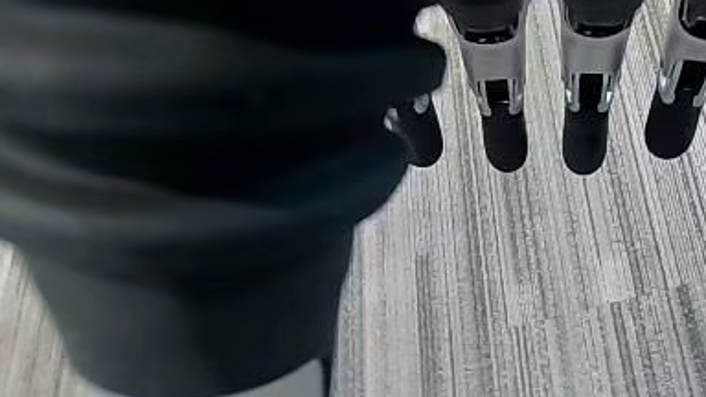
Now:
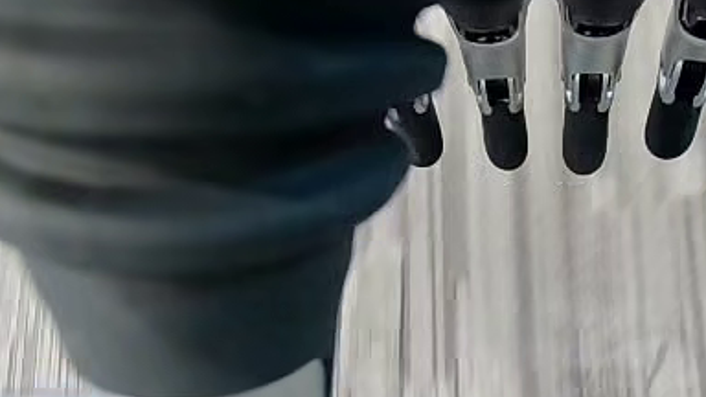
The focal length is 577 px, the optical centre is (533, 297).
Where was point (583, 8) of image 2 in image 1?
on the gripper
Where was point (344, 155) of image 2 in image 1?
on the gripper
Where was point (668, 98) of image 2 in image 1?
on the gripper
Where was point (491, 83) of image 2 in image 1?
on the gripper
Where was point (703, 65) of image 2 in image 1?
on the gripper
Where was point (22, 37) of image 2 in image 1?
on the gripper
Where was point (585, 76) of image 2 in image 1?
on the gripper
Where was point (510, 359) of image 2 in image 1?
out of view
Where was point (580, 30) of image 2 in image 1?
on the gripper
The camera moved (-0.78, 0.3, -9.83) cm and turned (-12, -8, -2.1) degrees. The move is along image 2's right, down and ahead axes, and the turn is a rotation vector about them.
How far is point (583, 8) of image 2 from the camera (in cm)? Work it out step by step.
In image 1: it moves with the camera, so can't triangulate
Depth by eye ≈ 11.1 cm
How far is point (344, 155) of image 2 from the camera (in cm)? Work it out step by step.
In image 1: it moves with the camera, so can't triangulate
Depth by eye ≈ 6.1 cm
